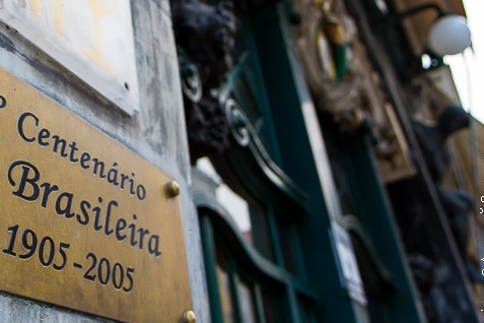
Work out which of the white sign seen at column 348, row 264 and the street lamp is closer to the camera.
white sign
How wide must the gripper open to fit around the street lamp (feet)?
0.7
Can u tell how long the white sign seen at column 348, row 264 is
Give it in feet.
0.9
